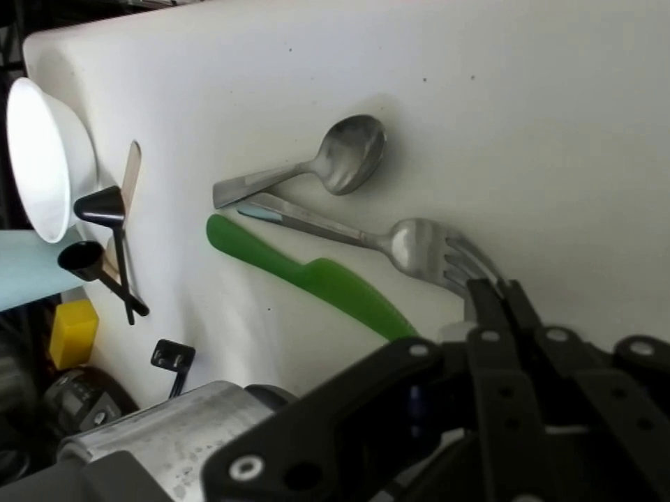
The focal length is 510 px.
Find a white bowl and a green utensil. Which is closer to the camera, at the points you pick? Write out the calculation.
White bowl: pixel (35, 123), depth ≈ 44.8 cm
Green utensil: pixel (320, 277), depth ≈ 26.7 cm
Compare the depths: 26.7 < 44.8
Closer to the camera: green utensil
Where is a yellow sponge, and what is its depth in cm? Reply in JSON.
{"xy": [75, 323], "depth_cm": 49.9}
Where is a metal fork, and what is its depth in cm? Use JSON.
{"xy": [432, 253], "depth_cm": 20.9}
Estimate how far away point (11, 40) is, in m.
0.52
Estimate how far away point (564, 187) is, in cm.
17.6
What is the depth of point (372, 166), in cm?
22.0
